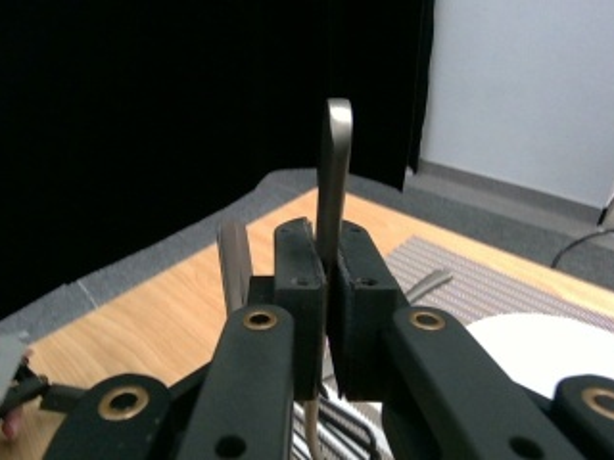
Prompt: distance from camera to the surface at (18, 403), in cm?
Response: The camera is 29.3 cm from the surface at (18, 403).

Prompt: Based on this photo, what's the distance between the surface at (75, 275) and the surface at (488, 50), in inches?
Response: 66.4 in or so.

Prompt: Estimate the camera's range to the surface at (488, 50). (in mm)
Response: Depth: 1624 mm.

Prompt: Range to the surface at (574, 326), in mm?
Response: About 380 mm.

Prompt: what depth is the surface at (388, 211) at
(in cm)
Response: Looks like 59.5 cm.

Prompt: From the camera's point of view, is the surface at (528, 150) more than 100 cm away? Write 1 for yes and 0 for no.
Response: 1

